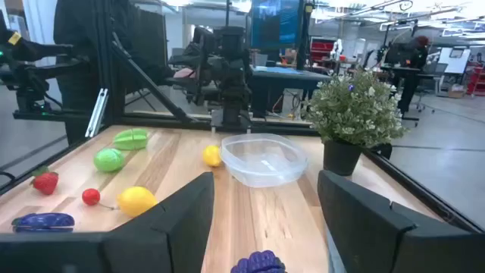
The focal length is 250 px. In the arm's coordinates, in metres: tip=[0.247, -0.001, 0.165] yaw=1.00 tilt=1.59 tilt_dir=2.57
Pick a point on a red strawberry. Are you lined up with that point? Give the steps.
Red strawberry: at (44, 182)
Going straight down, the gripper lands: below the image
Offset right in the image ≈ -0.309 m
Offset up in the image ≈ 0.247 m
Image right, in the arm's axes = (cos(yaw), sin(yaw)) = (cos(1.00), sin(1.00)) = (0.540, 0.841)
Image up, in the arm's axes = (-sin(yaw), cos(yaw)) = (-0.841, 0.540)
Move = offset right * image right + offset up * image up = -0.309 * (0.540, 0.841) + 0.247 * (-0.841, 0.540) = (-0.375, -0.126) m
New position = tip + move = (0.247, -0.001) + (-0.375, -0.126) = (-0.128, -0.127) m
Length of the move = sqrt((-0.375)^2 + (-0.126)^2) = 0.396 m
Lined up (within 0.02 m)? 0.396 >= 0.02, so no
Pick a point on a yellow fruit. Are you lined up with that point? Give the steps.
Yellow fruit: at (137, 200)
Going straight down, the gripper lands: below the image
Offset right in the image ≈ -0.140 m
Offset up in the image ≈ 0.199 m
Image right, in the arm's axes = (cos(yaw), sin(yaw)) = (cos(1.00), sin(1.00)) = (0.540, 0.841)
Image up, in the arm's axes = (-sin(yaw), cos(yaw)) = (-0.841, 0.540)
Move = offset right * image right + offset up * image up = -0.140 * (0.540, 0.841) + 0.199 * (-0.841, 0.540) = (-0.243, -0.010) m
New position = tip + move = (0.247, -0.001) + (-0.243, -0.010) = (0.004, -0.011) m
Length of the move = sqrt((-0.243)^2 + (-0.010)^2) = 0.243 m
Lined up (within 0.02 m)? 0.243 >= 0.02, so no
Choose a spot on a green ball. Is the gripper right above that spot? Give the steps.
Green ball: at (108, 158)
Going straight down, the gripper lands: below the image
Offset right in the image ≈ -0.243 m
Offset up in the image ≈ 0.323 m
Image right, in the arm's axes = (cos(yaw), sin(yaw)) = (cos(1.00), sin(1.00)) = (0.540, 0.841)
Image up, in the arm's axes = (-sin(yaw), cos(yaw)) = (-0.841, 0.540)
Move = offset right * image right + offset up * image up = -0.243 * (0.540, 0.841) + 0.323 * (-0.841, 0.540) = (-0.403, -0.030) m
New position = tip + move = (0.247, -0.001) + (-0.403, -0.030) = (-0.156, -0.031) m
Length of the move = sqrt((-0.403)^2 + (-0.030)^2) = 0.404 m
Lined up (within 0.02 m)? 0.404 >= 0.02, so no
